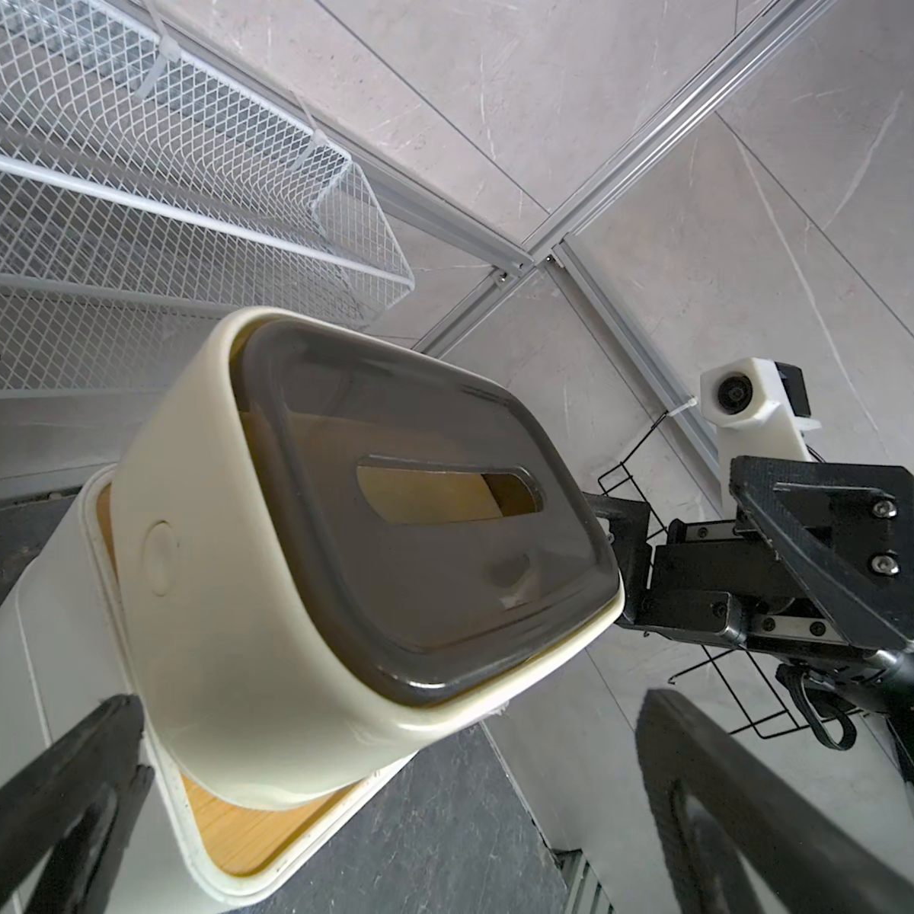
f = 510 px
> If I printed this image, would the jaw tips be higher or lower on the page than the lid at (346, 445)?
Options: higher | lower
lower
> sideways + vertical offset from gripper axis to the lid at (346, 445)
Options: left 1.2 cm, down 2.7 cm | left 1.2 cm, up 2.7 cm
left 1.2 cm, up 2.7 cm
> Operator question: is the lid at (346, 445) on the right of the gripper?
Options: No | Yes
No
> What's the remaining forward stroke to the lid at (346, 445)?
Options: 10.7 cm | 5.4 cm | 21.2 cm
5.4 cm
